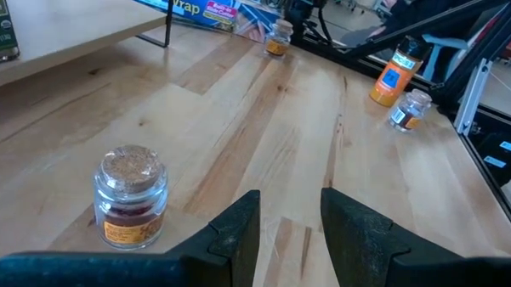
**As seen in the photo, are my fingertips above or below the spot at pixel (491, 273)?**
Above

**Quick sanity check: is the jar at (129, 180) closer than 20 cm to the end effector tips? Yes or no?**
Yes

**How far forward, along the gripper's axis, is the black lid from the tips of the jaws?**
37.2 cm

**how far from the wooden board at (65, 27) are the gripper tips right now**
29.7 cm

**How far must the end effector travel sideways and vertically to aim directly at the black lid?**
Right 23.2 cm, up 6.5 cm

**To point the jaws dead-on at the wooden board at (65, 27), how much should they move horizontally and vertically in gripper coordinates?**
Left 20.6 cm, up 8.0 cm

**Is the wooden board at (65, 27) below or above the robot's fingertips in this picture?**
Above

